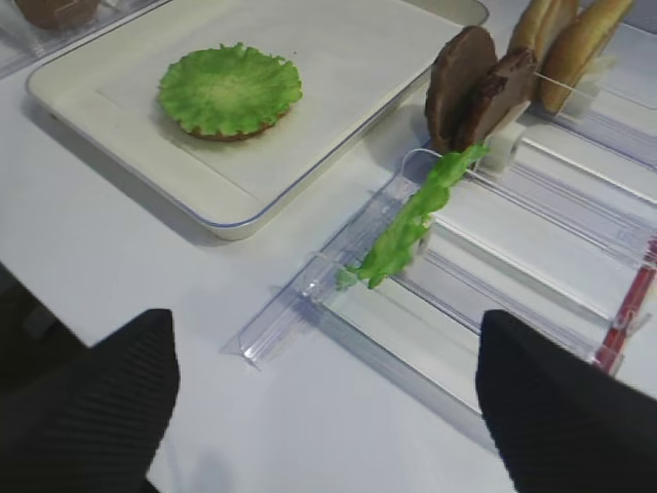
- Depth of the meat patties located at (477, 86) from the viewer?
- Roughly 32.8 cm.
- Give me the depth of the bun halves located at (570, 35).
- It's about 37.4 cm away.
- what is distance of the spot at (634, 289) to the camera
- Depth: 33.3 cm.
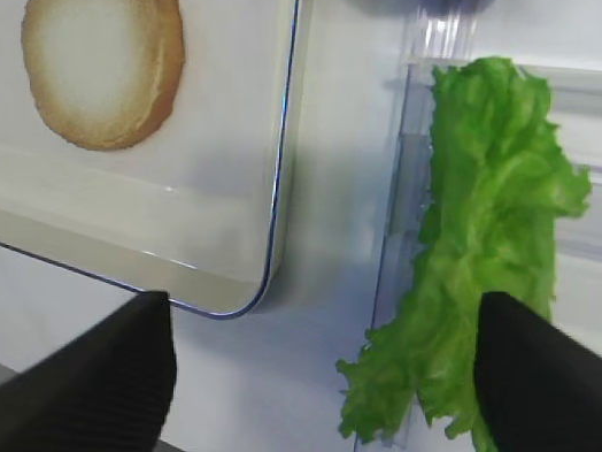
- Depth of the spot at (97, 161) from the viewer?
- Roughly 31.2 cm.
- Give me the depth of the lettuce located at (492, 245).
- It's about 14.5 cm away.
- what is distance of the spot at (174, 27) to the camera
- Depth: 26.3 cm.
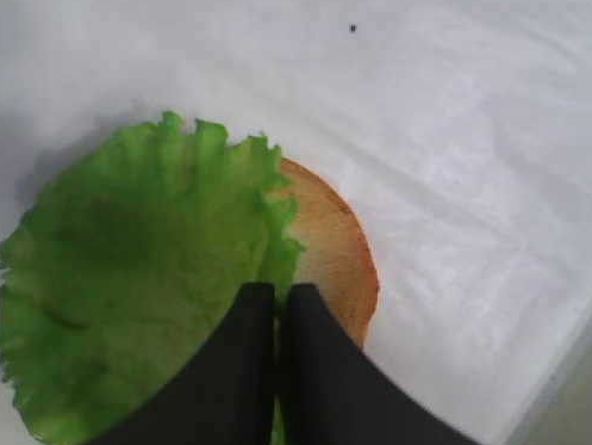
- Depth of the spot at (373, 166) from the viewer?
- Roughly 17.7 cm.
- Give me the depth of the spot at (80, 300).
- It's about 16.5 cm away.
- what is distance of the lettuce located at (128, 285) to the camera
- Depth: 16.4 cm.
